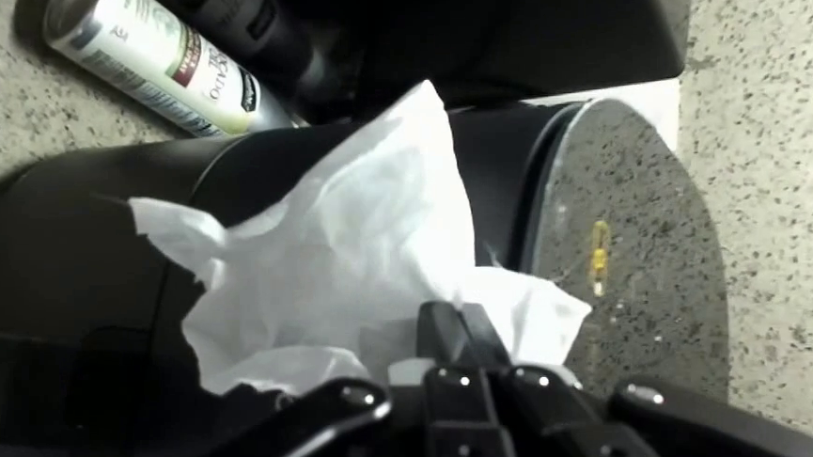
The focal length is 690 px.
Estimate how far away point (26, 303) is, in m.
0.294
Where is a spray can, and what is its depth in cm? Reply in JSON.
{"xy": [115, 31], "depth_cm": 35.6}
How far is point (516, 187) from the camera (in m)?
0.189
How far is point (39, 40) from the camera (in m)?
0.372
